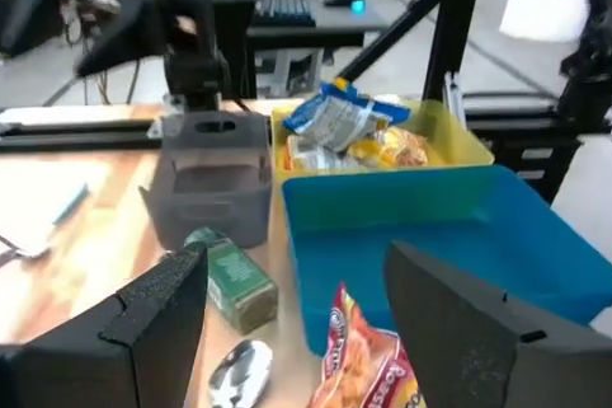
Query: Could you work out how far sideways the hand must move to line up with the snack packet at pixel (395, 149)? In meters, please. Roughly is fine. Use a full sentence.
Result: The left-right offset of the snack packet at pixel (395, 149) with respect to the end effector is 0.16 meters to the right.
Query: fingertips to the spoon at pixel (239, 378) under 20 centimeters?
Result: no
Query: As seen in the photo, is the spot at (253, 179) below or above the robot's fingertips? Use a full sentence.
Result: The spot at (253, 179) appears above the robot's fingertips in the photo.
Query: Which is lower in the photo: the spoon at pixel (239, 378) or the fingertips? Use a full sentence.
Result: In the photo, the spoon at pixel (239, 378) appears lower than the fingertips.
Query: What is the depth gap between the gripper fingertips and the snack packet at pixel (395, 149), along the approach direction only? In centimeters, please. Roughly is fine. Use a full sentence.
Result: Counting only the direction the gripper points, the snack packet at pixel (395, 149) is ahead of the jaw tips by 41 centimeters.
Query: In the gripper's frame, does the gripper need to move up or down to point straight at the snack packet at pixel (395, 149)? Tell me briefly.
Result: Move the gripper down.
